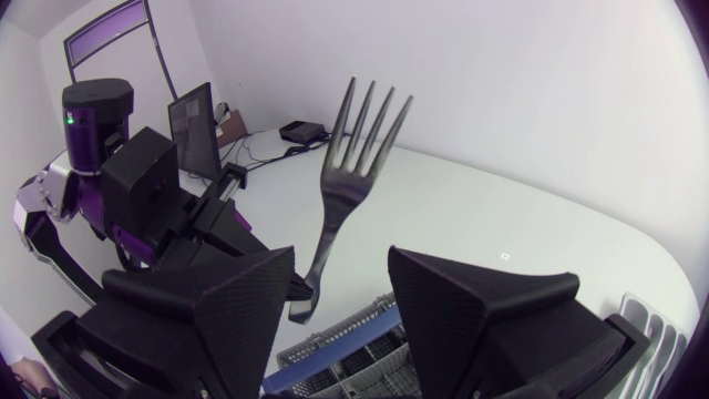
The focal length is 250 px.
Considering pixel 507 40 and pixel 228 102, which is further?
pixel 228 102

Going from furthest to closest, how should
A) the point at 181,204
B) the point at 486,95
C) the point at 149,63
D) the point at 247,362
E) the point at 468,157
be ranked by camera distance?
the point at 149,63
the point at 468,157
the point at 486,95
the point at 181,204
the point at 247,362

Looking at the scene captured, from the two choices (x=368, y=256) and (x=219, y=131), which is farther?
(x=219, y=131)

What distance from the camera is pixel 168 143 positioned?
0.367ft

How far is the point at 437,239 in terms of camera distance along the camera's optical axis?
0.511m

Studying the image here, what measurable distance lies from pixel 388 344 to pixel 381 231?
12.11 inches

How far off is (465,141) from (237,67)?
166.2 centimetres

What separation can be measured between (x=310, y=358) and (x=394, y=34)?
2.543ft

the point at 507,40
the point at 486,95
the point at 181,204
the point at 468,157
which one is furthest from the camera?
the point at 468,157

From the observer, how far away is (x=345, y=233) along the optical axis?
0.600 m

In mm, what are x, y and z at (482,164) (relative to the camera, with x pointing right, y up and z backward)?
(411, 66, -669)

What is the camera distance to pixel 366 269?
1.626 ft

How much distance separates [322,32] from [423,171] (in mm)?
643

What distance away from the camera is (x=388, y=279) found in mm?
462

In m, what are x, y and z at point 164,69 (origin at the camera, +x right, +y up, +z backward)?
(-1.801, 1.178, -1.844)

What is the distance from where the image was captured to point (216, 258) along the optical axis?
0.130 m

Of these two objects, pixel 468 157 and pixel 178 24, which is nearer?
pixel 468 157

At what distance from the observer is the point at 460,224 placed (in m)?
0.526

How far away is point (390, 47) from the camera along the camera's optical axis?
68.0 cm

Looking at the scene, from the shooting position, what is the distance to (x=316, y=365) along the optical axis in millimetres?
167

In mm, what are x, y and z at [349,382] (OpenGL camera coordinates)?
(6, -232, -232)

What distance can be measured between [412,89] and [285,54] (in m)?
0.721

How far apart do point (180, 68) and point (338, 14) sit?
214.7 centimetres
